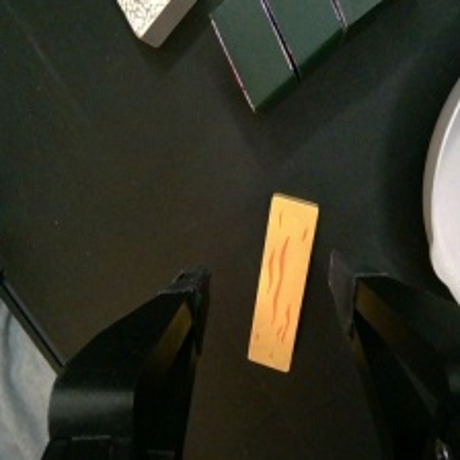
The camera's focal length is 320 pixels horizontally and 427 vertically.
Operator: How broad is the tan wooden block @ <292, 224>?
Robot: 25 mm
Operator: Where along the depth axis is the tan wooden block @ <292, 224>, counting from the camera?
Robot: 177 mm
